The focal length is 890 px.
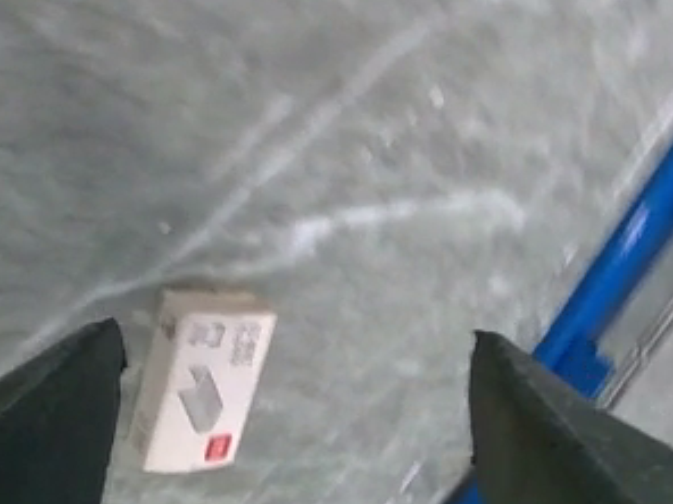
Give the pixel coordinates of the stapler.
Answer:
(583, 371)

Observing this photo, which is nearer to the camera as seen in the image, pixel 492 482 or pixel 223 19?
pixel 492 482

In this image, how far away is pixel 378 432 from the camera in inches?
13.17

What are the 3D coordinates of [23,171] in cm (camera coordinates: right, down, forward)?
(-7.9, -2.0, 22.4)

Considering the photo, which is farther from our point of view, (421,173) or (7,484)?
(421,173)

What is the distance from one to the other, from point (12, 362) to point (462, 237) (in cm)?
15.5

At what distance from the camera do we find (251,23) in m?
0.239

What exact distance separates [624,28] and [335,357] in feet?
0.503

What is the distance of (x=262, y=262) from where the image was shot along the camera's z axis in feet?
0.899

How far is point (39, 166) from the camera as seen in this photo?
0.226 metres

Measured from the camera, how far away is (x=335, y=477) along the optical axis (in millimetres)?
333

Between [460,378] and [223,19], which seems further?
[460,378]

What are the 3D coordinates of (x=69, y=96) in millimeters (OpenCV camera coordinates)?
(-67, -39, 222)

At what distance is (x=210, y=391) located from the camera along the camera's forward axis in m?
0.264

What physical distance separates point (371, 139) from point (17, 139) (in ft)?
0.349

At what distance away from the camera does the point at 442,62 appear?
27.7cm

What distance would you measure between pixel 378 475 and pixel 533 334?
0.083 m

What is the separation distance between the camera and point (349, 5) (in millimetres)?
252
